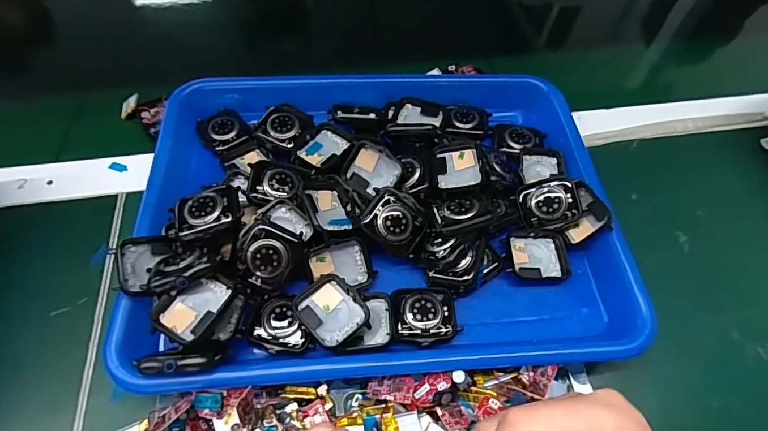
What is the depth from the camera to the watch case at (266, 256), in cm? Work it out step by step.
Edge pixels: (281, 227), (250, 286)
True span parallel to the image plane ≈ 4.1 cm
Apparent span = √((281 - 250)² + (286 - 227)²) = 67 px
Focal length ≈ 430 px
Distance = focal length × true span / apparent span = 430 × 4.1 / 67 = 26.3 cm
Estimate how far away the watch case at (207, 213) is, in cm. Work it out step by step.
Edge pixels: (174, 226), (240, 202)
True span parallel to the image plane ≈ 4.5 cm
Apparent span = √((240 - 174)² + (226 - 202)²) = 70 px
Distance = focal length × true span / apparent span = 430 × 4.5 / 70 = 27.6 cm
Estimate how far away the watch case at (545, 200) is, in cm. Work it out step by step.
Edge pixels: (519, 212), (578, 198)
True span parallel to the image plane ≈ 4.4 cm
Apparent span = √((578 - 519)² + (212 - 198)²) = 61 px
Distance = focal length × true span / apparent span = 430 × 4.4 / 61 = 31.0 cm
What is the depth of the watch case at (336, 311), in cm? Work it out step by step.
Edge pixels: (310, 285), (353, 335)
True span parallel to the image plane ≈ 4.1 cm
Apparent span = √((353 - 310)² + (335 - 285)²) = 66 px
Distance = focal length × true span / apparent span = 430 × 4.1 / 66 = 26.7 cm
